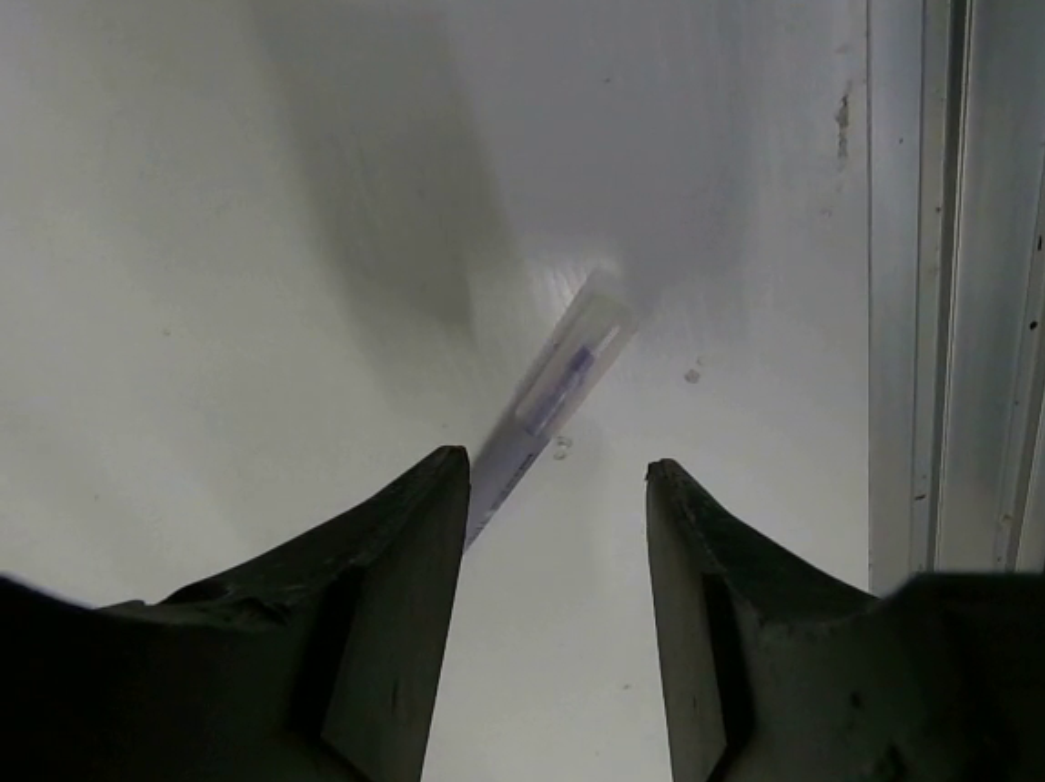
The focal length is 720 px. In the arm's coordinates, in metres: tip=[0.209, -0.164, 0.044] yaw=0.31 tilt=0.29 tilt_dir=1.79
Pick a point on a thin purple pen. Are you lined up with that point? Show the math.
Thin purple pen: at (548, 380)
Going straight down, the gripper lands at: (555, 376)
Gap right in the image ≈ -0.002 m
Gap up in the image ≈ -0.002 m
Image right, in the arm's axes = (cos(yaw), sin(yaw)) = (cos(0.31), sin(0.31)) = (0.952, 0.305)
Image up, in the arm's axes = (-sin(yaw), cos(yaw)) = (-0.305, 0.952)
Move = gap right * image right + gap up * image up = -0.002 * (0.952, 0.305) + (-0.002) * (-0.305, 0.952) = (-0.001, -0.003) m
Goal = tip + move = (0.209, -0.164) + (-0.001, -0.003) = (0.208, -0.167) m
Distance to move = sqrt((-0.001)^2 + (-0.003)^2) = 0.003 m
Lined up (within 0.02 m)? 0.003 < 0.02, so yes
